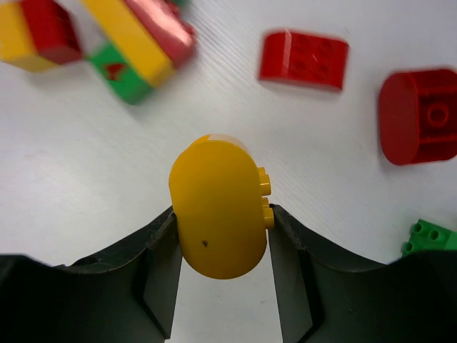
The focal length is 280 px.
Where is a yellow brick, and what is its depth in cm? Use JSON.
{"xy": [115, 17], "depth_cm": 15.3}
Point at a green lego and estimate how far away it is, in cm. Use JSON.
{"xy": [126, 82], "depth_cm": 16.2}
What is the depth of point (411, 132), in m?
0.166
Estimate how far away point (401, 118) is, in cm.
17.3
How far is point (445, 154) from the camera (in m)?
0.172
